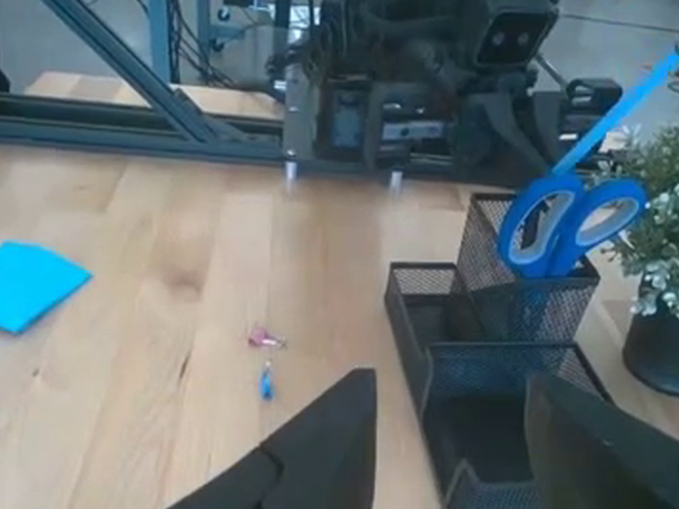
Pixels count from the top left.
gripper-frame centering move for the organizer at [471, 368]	Right by 4.1 cm, then down by 12.4 cm.
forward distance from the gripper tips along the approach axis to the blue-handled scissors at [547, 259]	24.8 cm.
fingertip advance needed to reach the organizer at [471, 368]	26.7 cm.
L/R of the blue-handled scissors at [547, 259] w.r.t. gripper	Right.
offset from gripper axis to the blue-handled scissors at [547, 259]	Right by 7.9 cm, then down by 4.6 cm.
